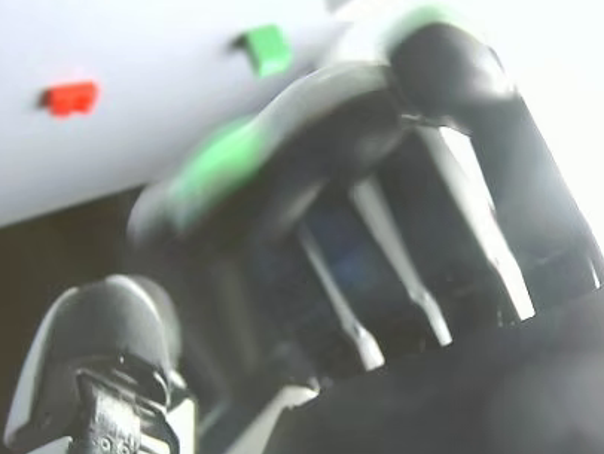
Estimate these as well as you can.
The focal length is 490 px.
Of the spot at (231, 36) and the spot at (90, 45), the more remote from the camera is the spot at (231, 36).
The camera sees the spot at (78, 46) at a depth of 37.2 cm.
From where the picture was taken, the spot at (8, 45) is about 33.7 cm away.
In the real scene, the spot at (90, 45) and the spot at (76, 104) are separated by 7.5 cm, point to point.
